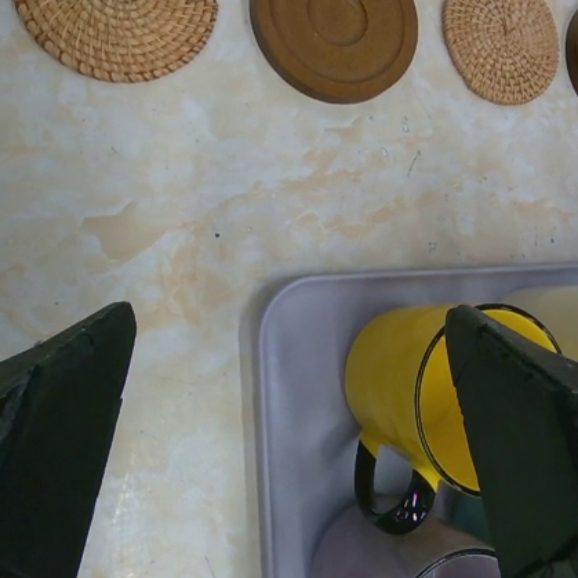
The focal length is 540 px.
How far must I push the gripper forward so the fingertips line up with the yellow cup at pixel (404, 380)?
(A) 3.3 cm
(B) 1.9 cm
(C) 0.7 cm
(D) 1.1 cm
(A) 3.3 cm
Does the yellow cup at pixel (404, 380) lie on the left-hand or right-hand side of the gripper?
(A) right
(B) left
(A) right
